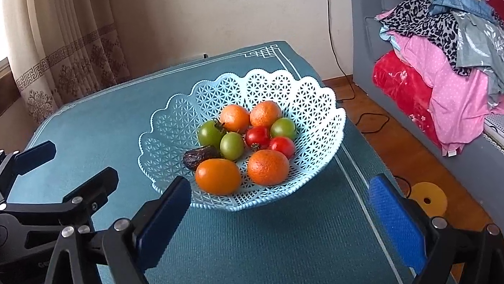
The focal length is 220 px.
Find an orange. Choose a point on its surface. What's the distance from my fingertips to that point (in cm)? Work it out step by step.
Where the fingertips would meet: at (281, 174), depth ≈ 12.9 cm
Orange: at (267, 169), depth ≈ 19.3 cm
Forward = object depth - fingertip depth = 19.3 - 12.9 = 6.4 cm
Right of the fingertips ≈ -1.2 cm
Down from the fingertips ≈ 1.3 cm
Total distance = sqrt(forward^2 + right^2 + down^2) = sqrt(6.4^2 + (-1.2)^2 + 1.3^2) = 6.6 cm
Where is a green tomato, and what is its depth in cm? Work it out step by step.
Position in the image: (283, 126)
Opposite edges: (271, 126), (296, 130)
Apparent size = sqrt((296 - 271)^2 + (130 - 126)^2) = 25 px
Physical size ≈ 2.8 cm
Depth = focal length * physical size / apparent size = 220 * 2.8 / 25 = 24.6 cm
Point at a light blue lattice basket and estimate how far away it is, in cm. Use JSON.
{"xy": [311, 105], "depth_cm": 27.0}
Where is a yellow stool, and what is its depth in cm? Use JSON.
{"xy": [429, 196], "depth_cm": 74.9}
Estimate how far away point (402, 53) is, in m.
1.205
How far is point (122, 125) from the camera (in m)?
0.343
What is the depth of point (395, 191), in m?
0.090
